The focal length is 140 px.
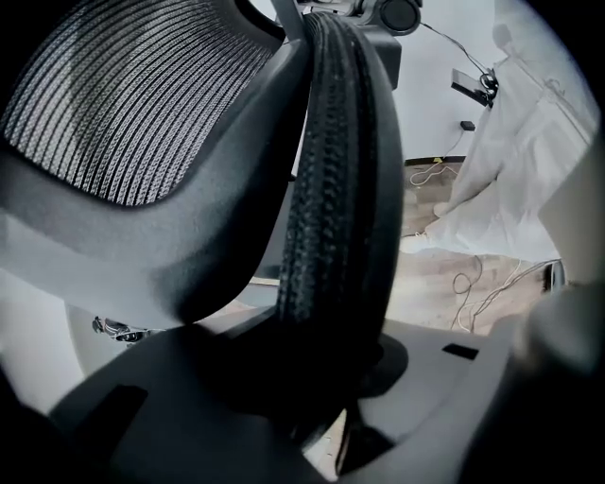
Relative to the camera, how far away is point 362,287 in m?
0.064

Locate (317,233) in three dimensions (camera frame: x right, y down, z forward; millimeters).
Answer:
(6, -4, 66)

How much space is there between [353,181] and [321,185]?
15mm

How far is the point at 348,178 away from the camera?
0.207 ft

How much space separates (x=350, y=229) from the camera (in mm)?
64

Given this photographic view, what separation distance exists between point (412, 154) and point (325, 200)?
1039mm

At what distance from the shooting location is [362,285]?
64mm

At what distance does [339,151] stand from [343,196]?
0.075 feet

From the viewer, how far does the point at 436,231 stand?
67.2cm

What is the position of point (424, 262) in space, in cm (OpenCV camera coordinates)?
(71.2, 12.6, 68.3)

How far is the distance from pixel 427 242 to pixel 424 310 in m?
0.404

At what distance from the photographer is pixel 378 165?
0.205 feet

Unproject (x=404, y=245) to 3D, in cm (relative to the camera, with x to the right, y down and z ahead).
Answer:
(60.2, 2.6, 75.0)

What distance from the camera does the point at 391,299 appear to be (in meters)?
0.735

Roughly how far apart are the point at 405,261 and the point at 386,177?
0.890 m

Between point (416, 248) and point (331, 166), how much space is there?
92.9 centimetres

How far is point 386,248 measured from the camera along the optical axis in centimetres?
6.4

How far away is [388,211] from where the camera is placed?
6.4cm

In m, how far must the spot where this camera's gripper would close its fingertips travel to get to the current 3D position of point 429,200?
1.030
